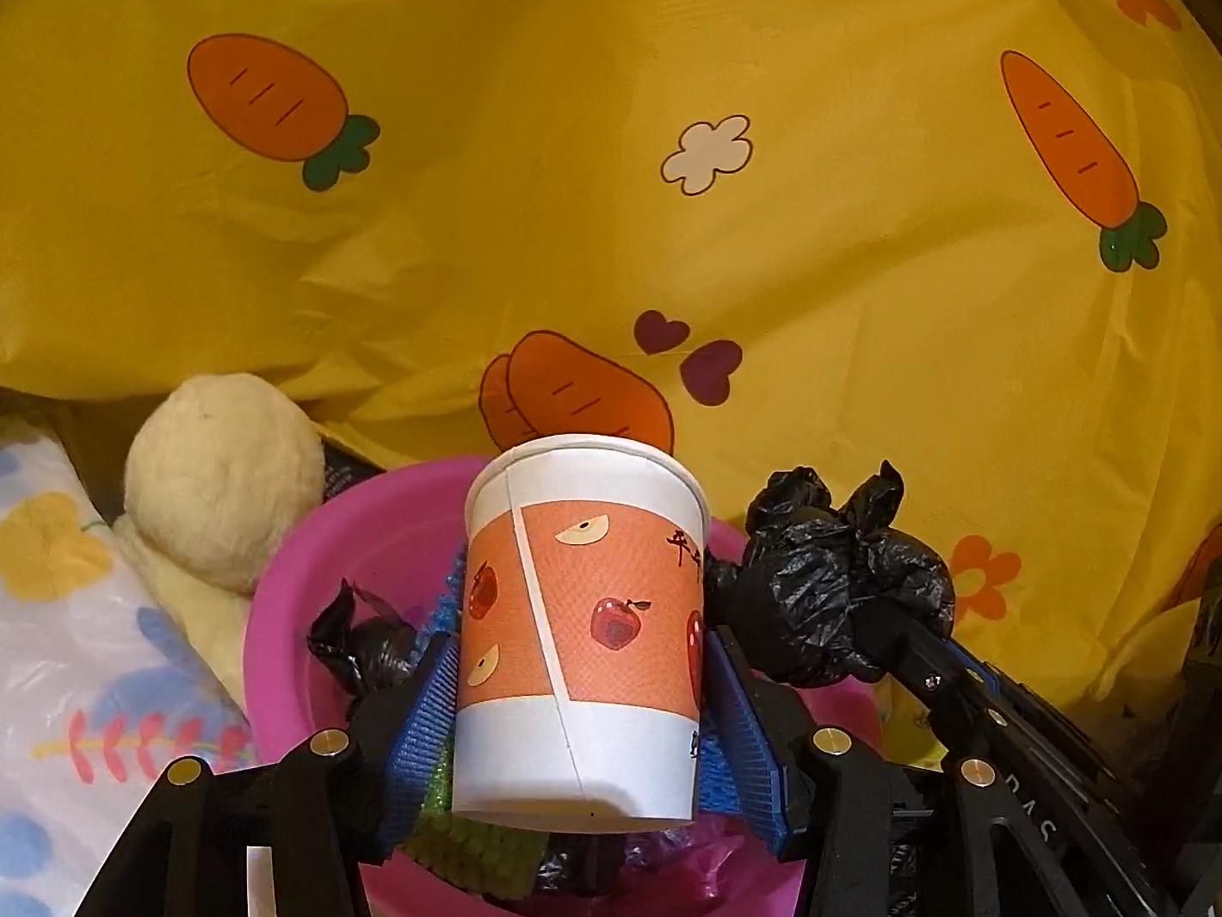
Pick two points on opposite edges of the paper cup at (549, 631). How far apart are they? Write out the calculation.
True span ≈ 5.2 cm
Edge pixels: (461, 627), (702, 639)
Apparent span = √((702 - 461)² + (639 - 627)²) = 241 px
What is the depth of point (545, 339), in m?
0.36
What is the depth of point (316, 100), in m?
0.24
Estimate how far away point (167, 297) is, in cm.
25.0
